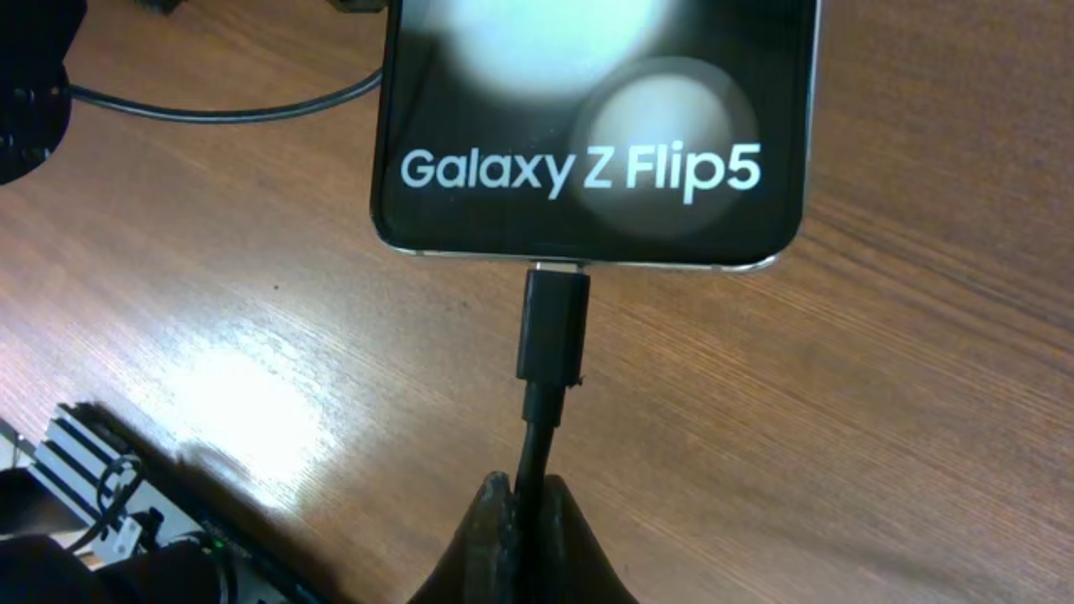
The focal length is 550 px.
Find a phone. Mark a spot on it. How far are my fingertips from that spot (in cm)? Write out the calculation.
Where the fingertips would meet: pixel (531, 500), depth ≈ 9.5 cm
Phone: pixel (594, 128), depth ≈ 8.7 cm
Forward = object depth − fingertip depth = 8.7 − 9.5 = -0.8 cm
Right of the fingertips ≈ 1.0 cm
Down from the fingertips ≈ -6.2 cm
Total distance = √(forward² + right² + down²) = √((-0.8)² + 1.0² + (-6.2)²) = 6.3 cm
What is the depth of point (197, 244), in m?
0.438
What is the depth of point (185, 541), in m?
0.360
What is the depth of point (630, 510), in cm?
31.4
